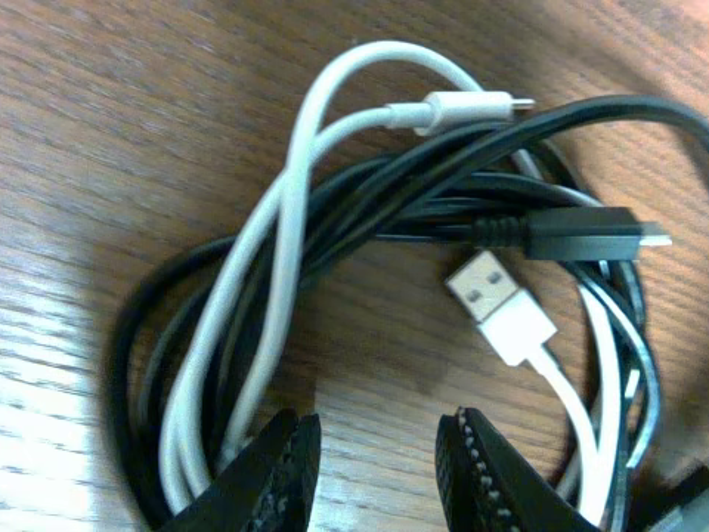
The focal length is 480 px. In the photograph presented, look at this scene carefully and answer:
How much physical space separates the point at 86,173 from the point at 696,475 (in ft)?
0.532

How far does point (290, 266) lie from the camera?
8.3 centimetres

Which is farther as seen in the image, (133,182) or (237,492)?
(133,182)

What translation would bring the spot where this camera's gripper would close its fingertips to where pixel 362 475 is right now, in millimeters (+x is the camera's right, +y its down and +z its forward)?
(-2, 14, 14)

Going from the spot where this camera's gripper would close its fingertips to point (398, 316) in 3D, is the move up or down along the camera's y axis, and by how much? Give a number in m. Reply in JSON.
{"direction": "up", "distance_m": 0.023}

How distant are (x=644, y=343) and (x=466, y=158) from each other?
6.5 centimetres

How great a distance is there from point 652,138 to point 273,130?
0.300 feet

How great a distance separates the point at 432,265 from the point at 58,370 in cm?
7.6

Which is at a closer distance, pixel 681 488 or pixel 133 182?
pixel 133 182

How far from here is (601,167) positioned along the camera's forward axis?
11.2cm

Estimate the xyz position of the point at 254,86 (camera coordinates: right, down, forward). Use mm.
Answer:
(-19, -34, 92)

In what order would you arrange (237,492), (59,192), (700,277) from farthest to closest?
(700,277)
(59,192)
(237,492)

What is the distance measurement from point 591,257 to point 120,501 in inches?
4.11

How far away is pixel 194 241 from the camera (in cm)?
9.4

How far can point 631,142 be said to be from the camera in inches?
4.43

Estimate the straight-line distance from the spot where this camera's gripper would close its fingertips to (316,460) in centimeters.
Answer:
1.4

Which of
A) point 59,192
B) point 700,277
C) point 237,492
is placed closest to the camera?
point 237,492

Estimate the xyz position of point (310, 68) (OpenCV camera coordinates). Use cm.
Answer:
(-0.8, -3.8, 9.4)

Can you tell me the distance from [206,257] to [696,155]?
122mm

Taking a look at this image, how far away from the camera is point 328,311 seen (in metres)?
0.101

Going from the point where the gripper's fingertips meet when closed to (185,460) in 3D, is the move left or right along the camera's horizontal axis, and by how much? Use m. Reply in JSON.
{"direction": "left", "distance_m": 0.036}

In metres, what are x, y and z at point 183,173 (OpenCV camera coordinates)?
(-0.032, -0.017, 0.091)

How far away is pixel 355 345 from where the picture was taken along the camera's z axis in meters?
0.104

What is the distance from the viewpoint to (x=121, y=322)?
9.2 cm

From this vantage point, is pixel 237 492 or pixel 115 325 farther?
pixel 115 325

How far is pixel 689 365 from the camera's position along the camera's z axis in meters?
0.127

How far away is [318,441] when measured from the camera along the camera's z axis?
0.329ft
